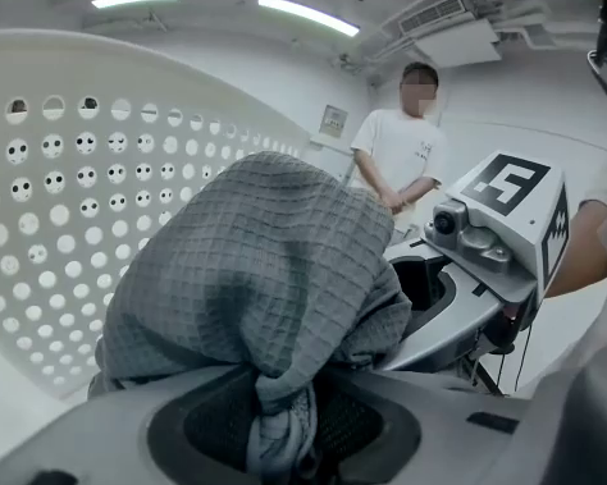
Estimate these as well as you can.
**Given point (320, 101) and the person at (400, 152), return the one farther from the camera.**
It would be point (320, 101).

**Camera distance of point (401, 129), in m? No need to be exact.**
The depth is 0.93 metres.

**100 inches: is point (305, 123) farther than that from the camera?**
Yes

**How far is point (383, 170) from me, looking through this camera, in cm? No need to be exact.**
About 99 centimetres from the camera.

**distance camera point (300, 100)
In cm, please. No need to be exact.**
Somewhere near 344 centimetres.

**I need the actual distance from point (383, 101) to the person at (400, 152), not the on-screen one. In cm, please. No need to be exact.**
They're about 360 centimetres apart.

